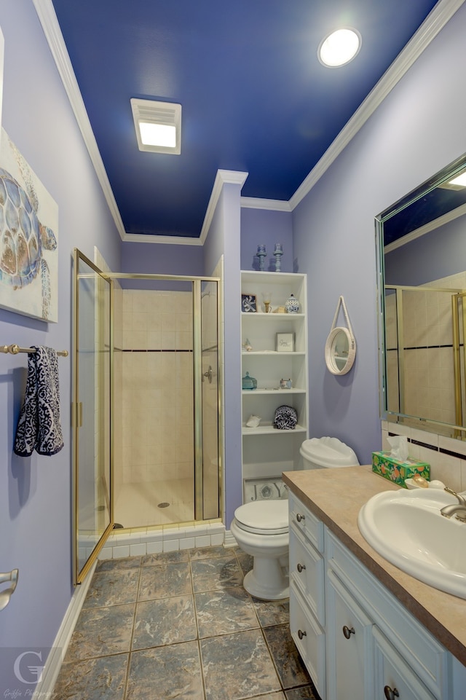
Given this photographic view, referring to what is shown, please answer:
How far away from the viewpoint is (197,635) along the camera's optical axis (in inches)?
60.6

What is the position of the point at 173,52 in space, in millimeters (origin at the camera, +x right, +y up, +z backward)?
(-279, 1398, -1522)

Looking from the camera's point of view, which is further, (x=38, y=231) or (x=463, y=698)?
(x=38, y=231)

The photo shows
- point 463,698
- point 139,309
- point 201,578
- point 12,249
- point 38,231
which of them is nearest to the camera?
point 463,698

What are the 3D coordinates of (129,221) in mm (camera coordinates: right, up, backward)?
(-1047, 1300, -3264)

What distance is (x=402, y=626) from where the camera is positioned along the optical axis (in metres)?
0.74

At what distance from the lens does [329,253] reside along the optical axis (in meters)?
2.23

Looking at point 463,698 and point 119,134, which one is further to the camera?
point 119,134

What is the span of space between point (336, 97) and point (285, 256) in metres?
1.26

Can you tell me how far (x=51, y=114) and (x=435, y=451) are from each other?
2.13 m

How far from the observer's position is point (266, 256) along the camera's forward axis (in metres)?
2.74

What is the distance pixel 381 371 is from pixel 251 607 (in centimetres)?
142

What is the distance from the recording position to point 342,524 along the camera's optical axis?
39.6 inches

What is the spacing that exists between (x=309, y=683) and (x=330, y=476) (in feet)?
2.64

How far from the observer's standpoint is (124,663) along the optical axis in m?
1.40

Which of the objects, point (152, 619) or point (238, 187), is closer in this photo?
point (152, 619)

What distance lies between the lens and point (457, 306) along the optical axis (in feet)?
3.93

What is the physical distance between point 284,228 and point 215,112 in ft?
3.97

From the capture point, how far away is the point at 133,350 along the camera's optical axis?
320 cm

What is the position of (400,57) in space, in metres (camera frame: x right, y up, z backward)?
(0.77, 1.34, -1.48)

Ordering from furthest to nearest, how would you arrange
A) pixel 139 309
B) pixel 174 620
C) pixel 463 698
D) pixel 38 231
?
pixel 139 309
pixel 174 620
pixel 38 231
pixel 463 698

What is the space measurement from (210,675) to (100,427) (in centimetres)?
142

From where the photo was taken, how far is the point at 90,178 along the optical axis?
2.09 metres
